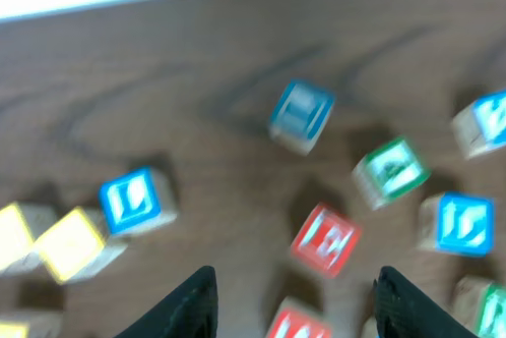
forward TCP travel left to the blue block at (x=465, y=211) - 91 mm
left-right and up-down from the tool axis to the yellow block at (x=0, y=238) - 167 mm left, 46 mm down
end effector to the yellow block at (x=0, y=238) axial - 80 mm
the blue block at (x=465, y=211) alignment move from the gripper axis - 101 mm right, 34 mm down
